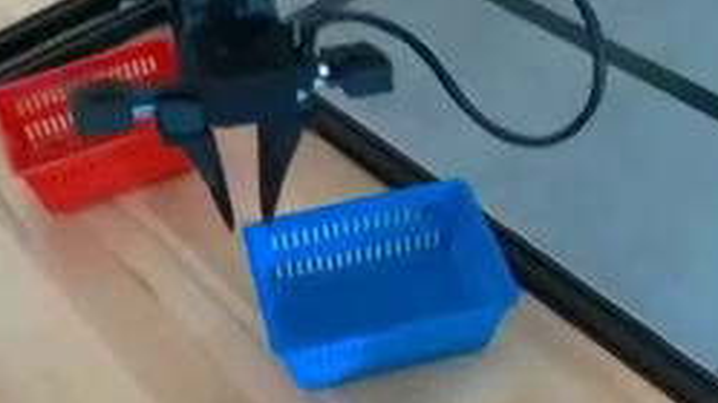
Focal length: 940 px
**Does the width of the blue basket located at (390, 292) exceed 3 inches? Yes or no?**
yes

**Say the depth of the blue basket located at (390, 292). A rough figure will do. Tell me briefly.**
Its depth is about 26 inches.

